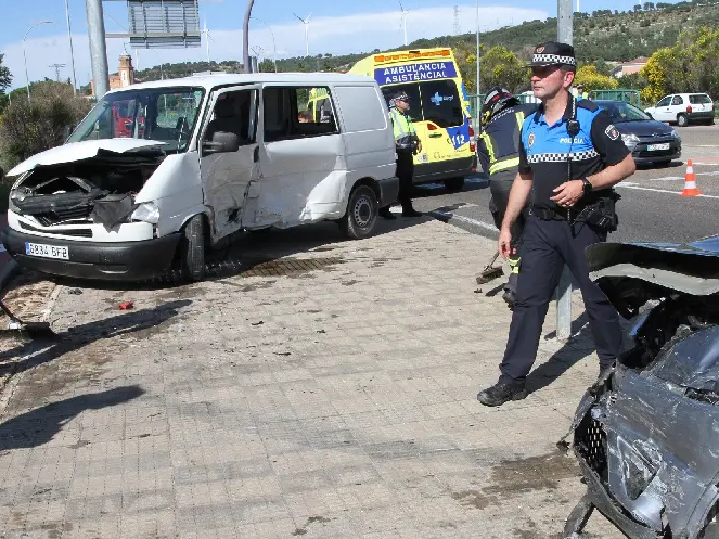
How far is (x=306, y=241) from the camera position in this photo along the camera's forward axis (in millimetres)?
11536

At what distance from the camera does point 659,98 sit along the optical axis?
5225cm

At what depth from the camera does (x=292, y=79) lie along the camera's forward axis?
10.3m

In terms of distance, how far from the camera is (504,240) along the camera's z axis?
5.22m

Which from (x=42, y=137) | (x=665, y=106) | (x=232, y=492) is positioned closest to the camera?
(x=232, y=492)

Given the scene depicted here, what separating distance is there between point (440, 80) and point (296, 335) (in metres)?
10.1

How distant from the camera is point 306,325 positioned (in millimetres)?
7145

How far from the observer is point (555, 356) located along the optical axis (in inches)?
236

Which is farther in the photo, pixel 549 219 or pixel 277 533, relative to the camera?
pixel 549 219

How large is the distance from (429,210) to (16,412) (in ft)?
30.8

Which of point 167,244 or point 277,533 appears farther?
point 167,244

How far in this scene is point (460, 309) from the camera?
24.3ft

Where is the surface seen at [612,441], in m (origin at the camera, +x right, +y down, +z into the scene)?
(0.95, 0.65, 3.30)

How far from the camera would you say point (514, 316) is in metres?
5.02

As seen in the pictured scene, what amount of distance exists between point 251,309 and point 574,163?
3860mm

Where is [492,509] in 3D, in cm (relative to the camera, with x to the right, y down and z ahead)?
(59, 106, 387)

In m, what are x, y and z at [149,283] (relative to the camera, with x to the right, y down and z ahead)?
(-2.14, 0.14, 9.04)

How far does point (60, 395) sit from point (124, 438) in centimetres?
103

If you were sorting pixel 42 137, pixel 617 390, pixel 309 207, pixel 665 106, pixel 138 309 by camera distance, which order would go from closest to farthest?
pixel 617 390
pixel 138 309
pixel 309 207
pixel 42 137
pixel 665 106

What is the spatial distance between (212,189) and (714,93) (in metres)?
47.3

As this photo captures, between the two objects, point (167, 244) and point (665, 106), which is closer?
point (167, 244)

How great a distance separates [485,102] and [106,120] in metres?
4.61

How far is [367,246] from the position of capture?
10876mm
